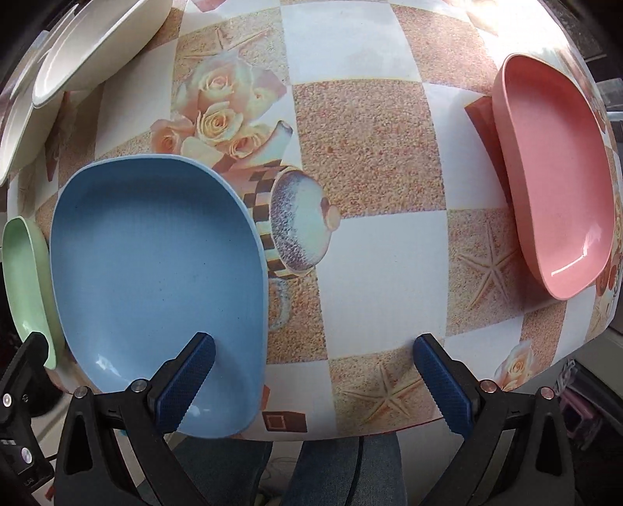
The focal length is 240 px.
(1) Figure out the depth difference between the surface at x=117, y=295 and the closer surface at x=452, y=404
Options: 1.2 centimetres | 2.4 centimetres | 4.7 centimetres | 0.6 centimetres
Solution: 4.7 centimetres
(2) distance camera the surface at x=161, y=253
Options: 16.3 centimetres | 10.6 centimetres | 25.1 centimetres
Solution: 10.6 centimetres
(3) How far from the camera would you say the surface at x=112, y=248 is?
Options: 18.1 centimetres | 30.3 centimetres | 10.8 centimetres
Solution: 10.8 centimetres
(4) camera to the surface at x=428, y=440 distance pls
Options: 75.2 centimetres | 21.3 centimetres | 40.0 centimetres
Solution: 75.2 centimetres
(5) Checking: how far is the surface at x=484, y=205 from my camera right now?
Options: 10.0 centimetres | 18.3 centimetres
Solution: 10.0 centimetres
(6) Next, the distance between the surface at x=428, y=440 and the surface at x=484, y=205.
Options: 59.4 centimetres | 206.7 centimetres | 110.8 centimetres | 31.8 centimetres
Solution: 110.8 centimetres
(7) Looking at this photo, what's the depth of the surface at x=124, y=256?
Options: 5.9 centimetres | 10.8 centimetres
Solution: 10.8 centimetres
